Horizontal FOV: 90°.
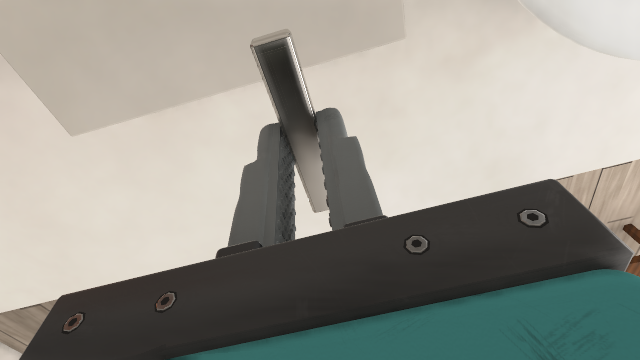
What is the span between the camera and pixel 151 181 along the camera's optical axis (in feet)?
1.452

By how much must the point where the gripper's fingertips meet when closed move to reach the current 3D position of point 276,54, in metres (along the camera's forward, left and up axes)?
(-0.030, 0.009, 0.026)

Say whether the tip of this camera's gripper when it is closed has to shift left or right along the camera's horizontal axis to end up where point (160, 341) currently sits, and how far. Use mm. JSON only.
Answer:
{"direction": "left", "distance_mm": 21}

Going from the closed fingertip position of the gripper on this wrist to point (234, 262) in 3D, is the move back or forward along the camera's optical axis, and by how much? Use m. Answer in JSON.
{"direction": "back", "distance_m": 0.083}

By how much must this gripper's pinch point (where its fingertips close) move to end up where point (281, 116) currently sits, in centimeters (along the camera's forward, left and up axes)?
(-1.5, 0.9, 0.6)

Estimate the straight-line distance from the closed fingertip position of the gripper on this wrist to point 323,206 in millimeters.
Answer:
40

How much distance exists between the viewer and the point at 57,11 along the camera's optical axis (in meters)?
0.212

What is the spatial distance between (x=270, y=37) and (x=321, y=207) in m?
0.086

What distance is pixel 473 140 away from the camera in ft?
1.450

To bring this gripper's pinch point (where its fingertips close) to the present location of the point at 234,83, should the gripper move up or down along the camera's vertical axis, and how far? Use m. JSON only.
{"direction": "up", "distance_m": 0.053}

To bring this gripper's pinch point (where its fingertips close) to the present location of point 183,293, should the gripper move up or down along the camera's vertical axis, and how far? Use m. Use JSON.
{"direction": "down", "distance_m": 0.044}

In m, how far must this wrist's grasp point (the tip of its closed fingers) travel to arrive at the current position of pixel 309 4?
0.120

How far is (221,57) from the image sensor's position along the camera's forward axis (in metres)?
0.237

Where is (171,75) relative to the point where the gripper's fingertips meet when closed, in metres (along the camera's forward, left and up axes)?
(0.091, 0.104, 0.057)

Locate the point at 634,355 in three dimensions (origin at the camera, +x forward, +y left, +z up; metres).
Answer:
(0.038, -0.037, -0.021)

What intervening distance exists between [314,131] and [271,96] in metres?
0.024

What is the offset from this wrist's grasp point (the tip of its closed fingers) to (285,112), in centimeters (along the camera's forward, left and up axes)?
(-1.6, 0.7, 0.7)

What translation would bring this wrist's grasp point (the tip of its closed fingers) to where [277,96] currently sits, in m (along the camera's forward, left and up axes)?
(-0.020, 0.010, 0.013)

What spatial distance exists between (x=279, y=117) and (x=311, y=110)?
0.014m

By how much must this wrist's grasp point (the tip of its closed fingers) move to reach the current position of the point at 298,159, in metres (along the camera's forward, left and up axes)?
(-0.001, 0.003, -0.012)
